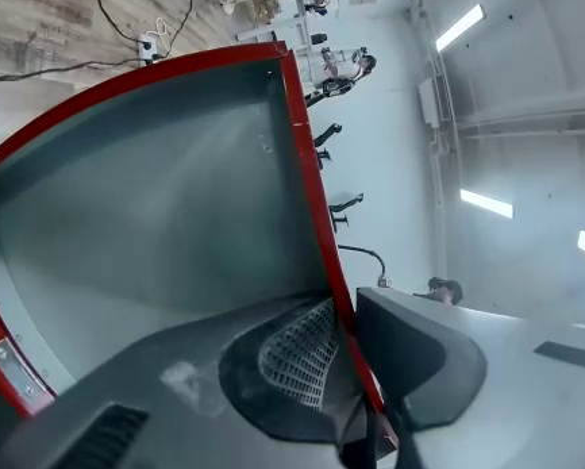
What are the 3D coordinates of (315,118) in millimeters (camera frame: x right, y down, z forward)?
(372, -2234, 3522)

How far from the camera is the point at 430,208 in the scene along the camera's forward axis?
12.510 feet

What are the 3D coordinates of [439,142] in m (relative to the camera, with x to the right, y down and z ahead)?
(2.713, -1.642, 2.879)

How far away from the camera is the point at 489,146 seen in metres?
2.24

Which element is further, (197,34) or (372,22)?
(372,22)

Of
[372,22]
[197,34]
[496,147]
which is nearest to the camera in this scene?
[197,34]

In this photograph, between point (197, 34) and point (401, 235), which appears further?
point (401, 235)

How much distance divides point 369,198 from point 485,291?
11.819 feet

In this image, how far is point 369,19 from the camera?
2.51m

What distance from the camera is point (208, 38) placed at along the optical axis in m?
1.09

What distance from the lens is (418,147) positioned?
11.125ft

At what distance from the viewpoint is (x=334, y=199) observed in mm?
4087

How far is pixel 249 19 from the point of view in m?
1.88

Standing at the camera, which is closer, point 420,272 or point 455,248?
point 455,248

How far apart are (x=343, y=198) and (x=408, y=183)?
1437 millimetres

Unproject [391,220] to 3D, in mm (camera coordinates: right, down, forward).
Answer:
(2095, -233, 4047)

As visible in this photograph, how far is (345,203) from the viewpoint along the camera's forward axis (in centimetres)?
392.8

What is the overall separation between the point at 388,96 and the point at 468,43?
1.82 metres

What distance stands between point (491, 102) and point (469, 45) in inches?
41.93

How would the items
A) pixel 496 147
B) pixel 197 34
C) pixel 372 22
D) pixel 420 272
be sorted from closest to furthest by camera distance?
pixel 197 34 → pixel 496 147 → pixel 372 22 → pixel 420 272

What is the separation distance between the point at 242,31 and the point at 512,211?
4.00 meters

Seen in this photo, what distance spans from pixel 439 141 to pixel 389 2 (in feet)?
9.98

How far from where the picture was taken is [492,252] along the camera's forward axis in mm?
3021
